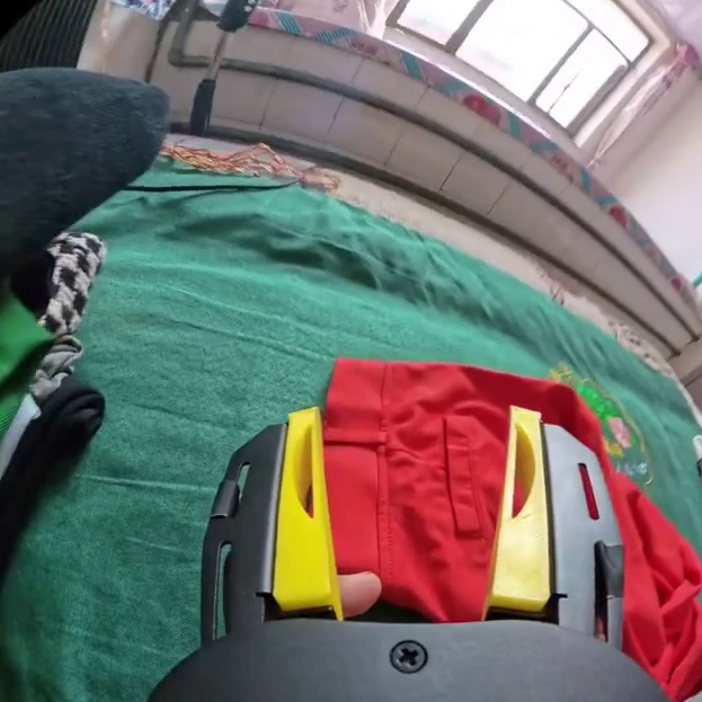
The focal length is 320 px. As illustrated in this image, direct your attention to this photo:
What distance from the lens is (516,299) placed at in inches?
26.02

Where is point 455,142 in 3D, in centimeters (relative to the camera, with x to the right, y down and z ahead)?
(41.4, -96.6, 124.7)

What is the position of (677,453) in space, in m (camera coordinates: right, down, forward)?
(0.960, 0.257, 0.569)

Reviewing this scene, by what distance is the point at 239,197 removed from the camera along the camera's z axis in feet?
1.821

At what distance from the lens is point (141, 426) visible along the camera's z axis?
0.261m

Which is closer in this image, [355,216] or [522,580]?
[522,580]

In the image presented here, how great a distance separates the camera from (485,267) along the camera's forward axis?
0.711 meters

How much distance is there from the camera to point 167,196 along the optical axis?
492 mm

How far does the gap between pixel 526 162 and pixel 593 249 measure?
0.747 meters

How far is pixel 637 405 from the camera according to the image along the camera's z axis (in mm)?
633

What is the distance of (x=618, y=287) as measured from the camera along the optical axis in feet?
5.593

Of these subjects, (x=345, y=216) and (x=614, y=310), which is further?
(x=614, y=310)

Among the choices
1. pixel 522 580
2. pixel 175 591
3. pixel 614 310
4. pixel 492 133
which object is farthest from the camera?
pixel 614 310

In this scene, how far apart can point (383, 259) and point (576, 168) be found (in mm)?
1446

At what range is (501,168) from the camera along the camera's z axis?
1.302 meters

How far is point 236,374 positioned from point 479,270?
1.901 feet

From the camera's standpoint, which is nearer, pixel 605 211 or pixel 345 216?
pixel 345 216

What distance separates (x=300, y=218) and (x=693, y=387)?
11.986 ft

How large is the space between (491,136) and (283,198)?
1.165 meters

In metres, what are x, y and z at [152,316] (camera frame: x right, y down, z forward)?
(-0.236, -0.050, 0.348)

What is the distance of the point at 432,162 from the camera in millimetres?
1336

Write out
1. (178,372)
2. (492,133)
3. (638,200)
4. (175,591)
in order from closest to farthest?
(175,591), (178,372), (492,133), (638,200)

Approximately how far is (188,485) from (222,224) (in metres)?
0.417
